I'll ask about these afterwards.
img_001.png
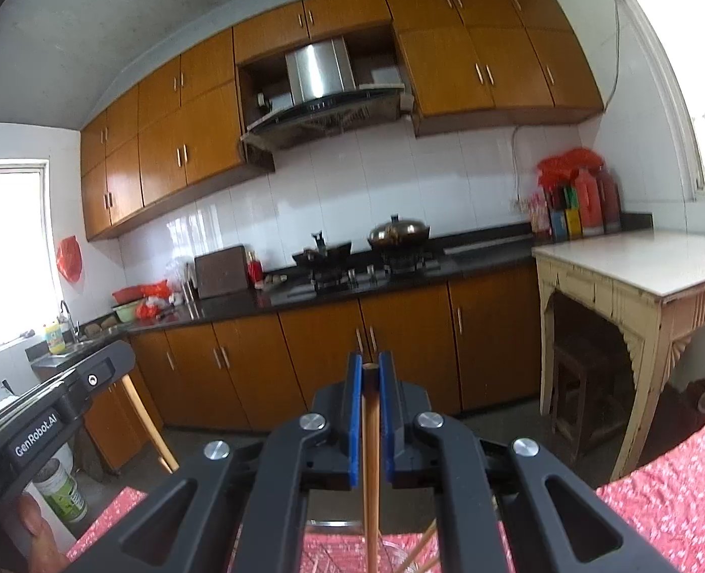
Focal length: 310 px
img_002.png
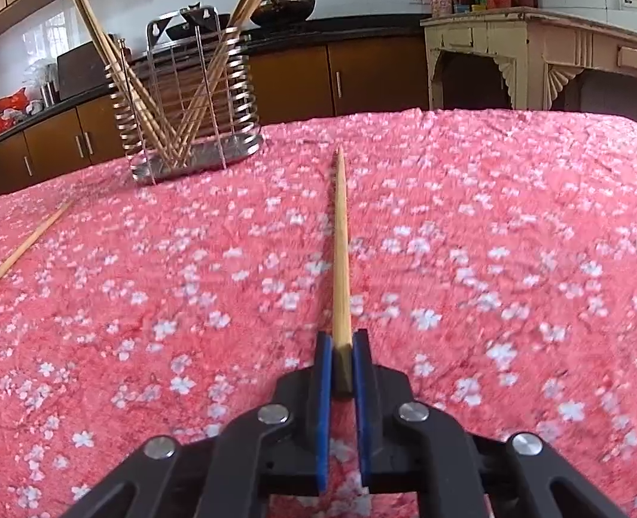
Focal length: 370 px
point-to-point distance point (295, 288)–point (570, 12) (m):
1.91
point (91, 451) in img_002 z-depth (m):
0.10
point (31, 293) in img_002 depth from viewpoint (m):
0.20
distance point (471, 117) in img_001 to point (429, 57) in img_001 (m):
0.38
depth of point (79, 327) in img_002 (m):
0.16
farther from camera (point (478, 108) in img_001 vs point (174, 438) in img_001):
point (174, 438) in img_001
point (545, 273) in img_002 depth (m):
0.15
